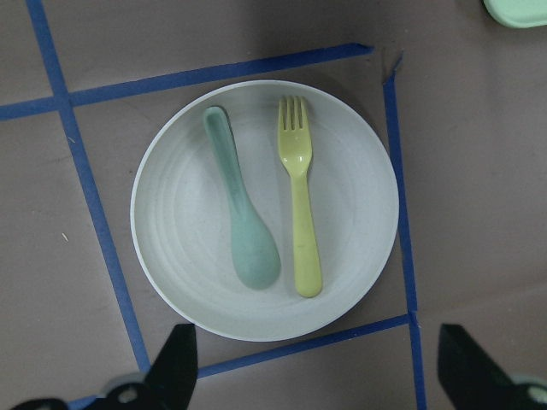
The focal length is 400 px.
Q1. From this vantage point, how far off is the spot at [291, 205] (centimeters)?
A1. 32.3cm

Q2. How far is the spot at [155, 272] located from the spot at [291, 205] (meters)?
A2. 0.119m

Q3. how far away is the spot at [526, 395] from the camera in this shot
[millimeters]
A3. 101mm

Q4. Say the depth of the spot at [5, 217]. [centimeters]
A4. 28.8cm

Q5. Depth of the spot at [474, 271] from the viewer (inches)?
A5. 14.4in

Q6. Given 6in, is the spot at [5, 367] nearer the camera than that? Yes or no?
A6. no

